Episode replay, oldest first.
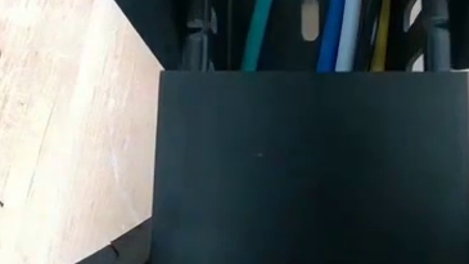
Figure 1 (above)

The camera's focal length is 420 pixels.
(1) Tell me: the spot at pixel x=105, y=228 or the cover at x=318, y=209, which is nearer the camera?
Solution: the cover at x=318, y=209
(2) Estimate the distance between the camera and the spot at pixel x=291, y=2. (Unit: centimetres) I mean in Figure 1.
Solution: 11.8 centimeters
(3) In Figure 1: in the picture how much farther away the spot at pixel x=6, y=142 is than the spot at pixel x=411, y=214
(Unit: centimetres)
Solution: 7.2 centimeters
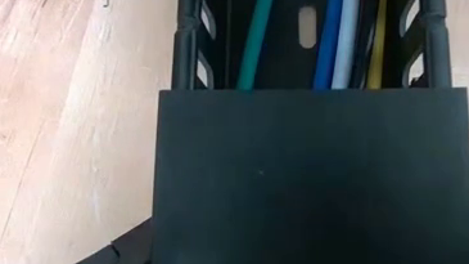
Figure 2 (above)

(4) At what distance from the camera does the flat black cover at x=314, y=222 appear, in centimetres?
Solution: 6.5 centimeters
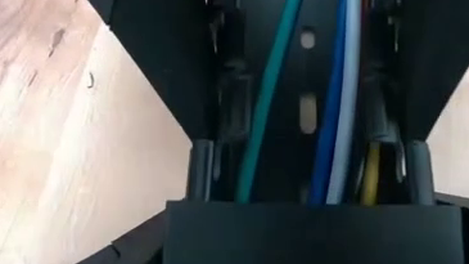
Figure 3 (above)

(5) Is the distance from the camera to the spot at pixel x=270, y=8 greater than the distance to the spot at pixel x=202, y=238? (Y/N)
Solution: Y
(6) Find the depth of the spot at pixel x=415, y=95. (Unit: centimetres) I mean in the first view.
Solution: 6.4 centimeters
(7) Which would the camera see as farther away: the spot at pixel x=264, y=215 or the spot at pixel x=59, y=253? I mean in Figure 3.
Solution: the spot at pixel x=59, y=253
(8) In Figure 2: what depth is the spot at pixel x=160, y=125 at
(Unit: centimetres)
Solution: 7.1 centimeters
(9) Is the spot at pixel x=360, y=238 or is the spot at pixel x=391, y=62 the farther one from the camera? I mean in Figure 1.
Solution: the spot at pixel x=391, y=62
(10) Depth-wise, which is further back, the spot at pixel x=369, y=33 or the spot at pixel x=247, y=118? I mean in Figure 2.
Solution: the spot at pixel x=369, y=33
